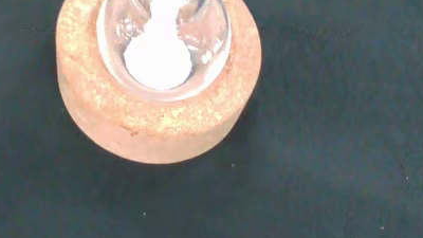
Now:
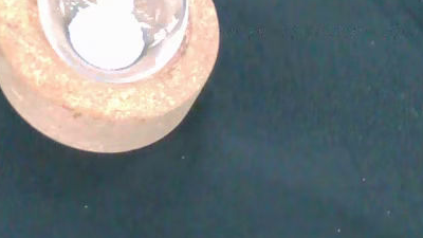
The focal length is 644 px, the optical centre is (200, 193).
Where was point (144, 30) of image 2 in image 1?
[191, 52]
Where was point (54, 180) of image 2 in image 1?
[116, 191]
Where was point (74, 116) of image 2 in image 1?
[131, 135]
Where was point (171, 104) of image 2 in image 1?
[218, 119]
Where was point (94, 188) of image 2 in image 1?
[152, 197]
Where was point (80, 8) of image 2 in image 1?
[133, 37]
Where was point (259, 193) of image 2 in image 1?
[305, 195]
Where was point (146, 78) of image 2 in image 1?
[195, 96]
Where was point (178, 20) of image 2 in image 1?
[222, 42]
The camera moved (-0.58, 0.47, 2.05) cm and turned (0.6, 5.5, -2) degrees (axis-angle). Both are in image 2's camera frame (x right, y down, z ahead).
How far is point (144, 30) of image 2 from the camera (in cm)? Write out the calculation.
Same point in image 1: (191, 52)
Lens distortion: small
Corrected for the turn = (191, 52) rotated by (-0.6, -5.5, 2) degrees = (134, 57)
Shift in y = 57 - 30 = 27 px
Pixels from centre = 57 - 193 = -136 px
Depth = (focal length · move down - pixels from centre · move ahead) / shift = (644 · 0.47 - (-136) · 2.05) / 27 = (302.68 - (-278.8)) / 27 = 581.48 / 27 = 21.5 cm
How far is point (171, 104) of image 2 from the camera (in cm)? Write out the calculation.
Same point in image 1: (218, 119)
Lens distortion: small
Corrected for the turn = (218, 119) rotated by (-0.6, -5.5, 2) degrees = (159, 125)
Shift in y = 125 - 104 = 21 px
Pixels from centre = 125 - 193 = -68 px
Depth = (focal length · move down - pixels from centre · move ahead) / shift = (644 · 0.47 - (-68) · 2.05) / 21 = (302.68 - (-139.4)) / 21 = 442.08 / 21 = 21.1 cm
